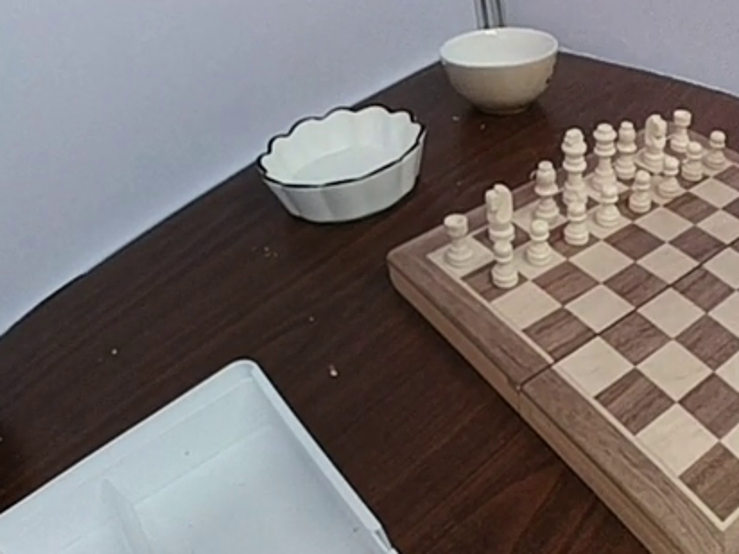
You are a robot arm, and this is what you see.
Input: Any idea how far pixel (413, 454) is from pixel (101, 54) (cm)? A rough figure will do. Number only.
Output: 44
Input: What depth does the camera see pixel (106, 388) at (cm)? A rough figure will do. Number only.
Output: 39
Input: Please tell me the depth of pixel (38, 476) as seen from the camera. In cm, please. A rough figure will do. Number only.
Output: 34
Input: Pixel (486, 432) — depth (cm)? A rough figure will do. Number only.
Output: 30
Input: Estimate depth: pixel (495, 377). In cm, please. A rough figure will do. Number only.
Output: 32
